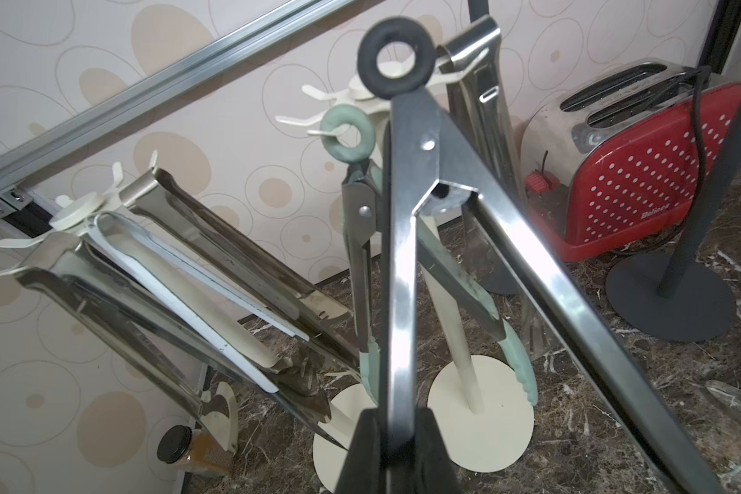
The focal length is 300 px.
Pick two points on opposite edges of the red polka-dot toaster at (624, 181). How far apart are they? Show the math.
Actual size ~ 23.6 cm
Edges: (589, 83), (644, 237)
Size in pixels = sqrt((644 - 589)**2 + (237 - 83)**2) = 164 px
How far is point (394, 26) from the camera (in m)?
0.088
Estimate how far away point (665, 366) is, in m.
0.372
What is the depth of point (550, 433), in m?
0.368
